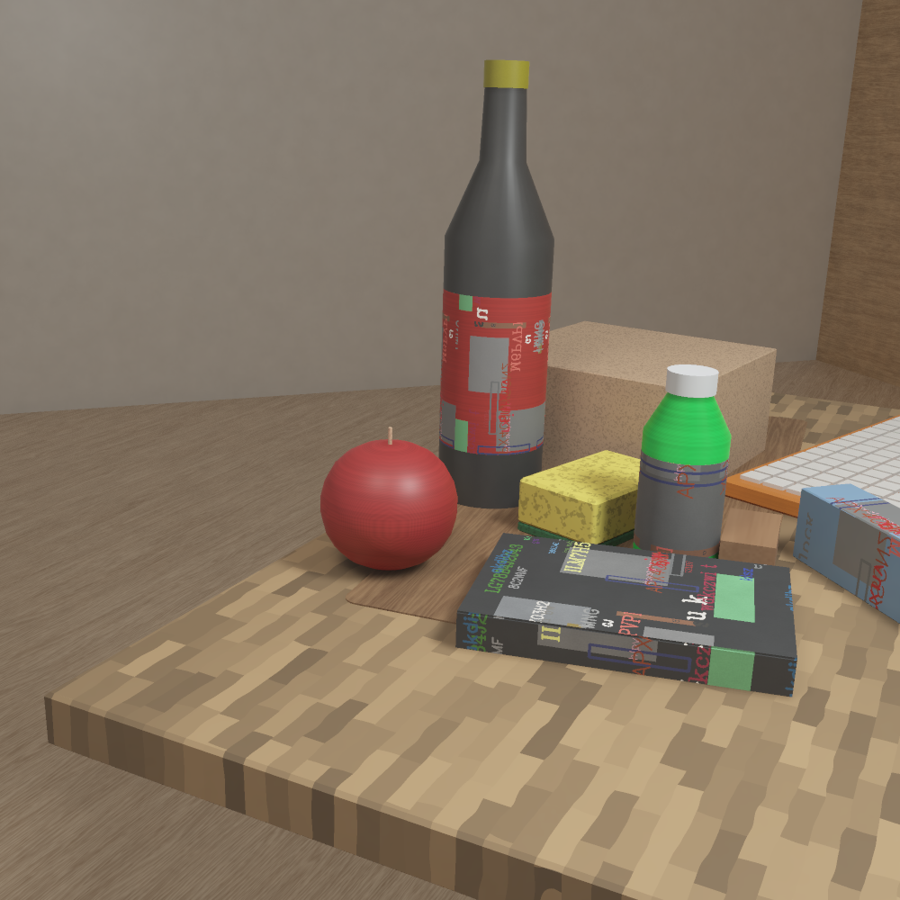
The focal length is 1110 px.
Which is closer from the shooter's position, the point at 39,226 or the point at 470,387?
the point at 470,387

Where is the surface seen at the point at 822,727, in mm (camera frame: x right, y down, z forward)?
(174, 130, 517)

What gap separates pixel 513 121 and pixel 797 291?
176.11 inches

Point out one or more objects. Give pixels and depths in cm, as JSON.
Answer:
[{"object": "bottle", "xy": [683, 467], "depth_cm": 64.8}, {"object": "book", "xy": [634, 613], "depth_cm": 57.9}]

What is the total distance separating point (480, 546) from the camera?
0.71m

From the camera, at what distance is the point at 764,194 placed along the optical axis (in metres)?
4.70

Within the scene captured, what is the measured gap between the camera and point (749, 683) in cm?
54.5

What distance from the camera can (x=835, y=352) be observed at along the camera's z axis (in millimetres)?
4935

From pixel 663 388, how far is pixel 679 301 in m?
4.05

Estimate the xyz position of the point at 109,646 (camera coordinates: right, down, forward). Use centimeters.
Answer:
(-68.6, 39.6, 222.7)

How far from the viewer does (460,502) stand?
2.588 feet

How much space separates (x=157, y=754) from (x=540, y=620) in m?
0.20

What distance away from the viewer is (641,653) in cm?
55.5

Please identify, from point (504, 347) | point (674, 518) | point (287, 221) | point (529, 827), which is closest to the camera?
point (529, 827)

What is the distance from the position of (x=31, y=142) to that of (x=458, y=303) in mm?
3290

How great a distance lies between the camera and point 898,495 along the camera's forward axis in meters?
0.79

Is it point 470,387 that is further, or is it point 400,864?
point 470,387

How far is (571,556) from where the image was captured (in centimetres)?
64.9
